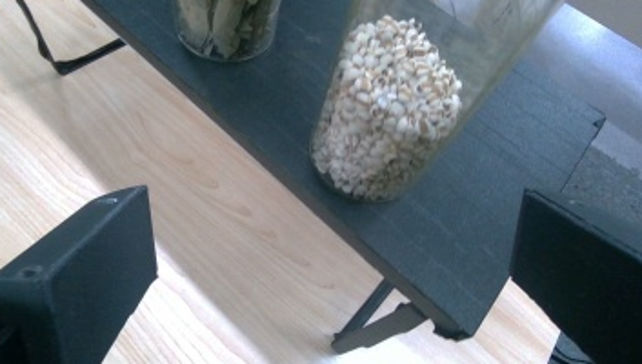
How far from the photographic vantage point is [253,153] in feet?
0.75

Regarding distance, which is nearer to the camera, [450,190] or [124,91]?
[450,190]

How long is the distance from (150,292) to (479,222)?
31.3 cm

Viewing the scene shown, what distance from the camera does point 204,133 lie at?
1.562 ft

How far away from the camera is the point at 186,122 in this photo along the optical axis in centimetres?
47.8

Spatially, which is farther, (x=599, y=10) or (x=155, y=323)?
(x=599, y=10)

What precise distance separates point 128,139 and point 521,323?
0.49 meters

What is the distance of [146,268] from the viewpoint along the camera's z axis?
8.7cm

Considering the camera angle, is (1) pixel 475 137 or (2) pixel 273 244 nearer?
(1) pixel 475 137

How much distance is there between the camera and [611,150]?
5.098 feet

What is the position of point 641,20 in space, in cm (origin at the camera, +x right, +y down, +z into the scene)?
(97.4, -49.2, 125.1)

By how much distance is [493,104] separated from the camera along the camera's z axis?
0.27 metres

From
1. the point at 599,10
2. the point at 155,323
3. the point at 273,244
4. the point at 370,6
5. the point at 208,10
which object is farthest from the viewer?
the point at 599,10

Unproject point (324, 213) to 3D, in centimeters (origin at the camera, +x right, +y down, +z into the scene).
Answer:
(0.2, 1.7, 21.7)

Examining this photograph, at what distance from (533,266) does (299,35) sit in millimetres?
224

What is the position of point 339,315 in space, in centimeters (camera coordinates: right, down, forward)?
(1.8, 13.7, 40.7)

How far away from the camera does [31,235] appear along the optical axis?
0.38 metres

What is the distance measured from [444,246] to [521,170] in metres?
0.08

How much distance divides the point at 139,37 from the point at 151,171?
22.6 cm

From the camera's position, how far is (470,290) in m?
0.20

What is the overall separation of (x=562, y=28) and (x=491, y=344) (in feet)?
6.46

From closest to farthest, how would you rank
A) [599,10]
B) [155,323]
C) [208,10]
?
[208,10] < [155,323] < [599,10]

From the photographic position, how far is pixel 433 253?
210mm
